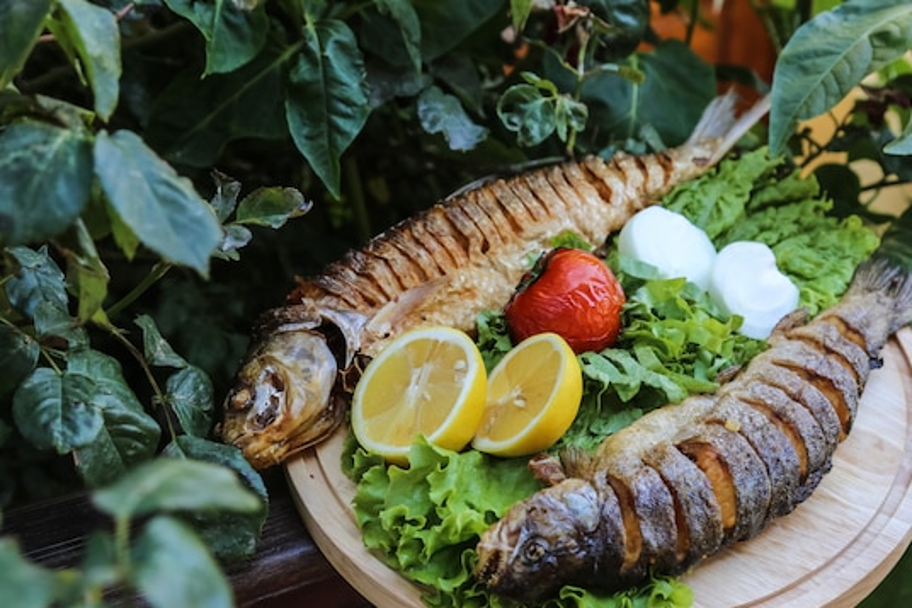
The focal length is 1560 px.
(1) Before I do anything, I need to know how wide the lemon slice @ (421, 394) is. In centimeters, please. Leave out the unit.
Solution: 6.4
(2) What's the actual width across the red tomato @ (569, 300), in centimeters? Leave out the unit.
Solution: 5.2
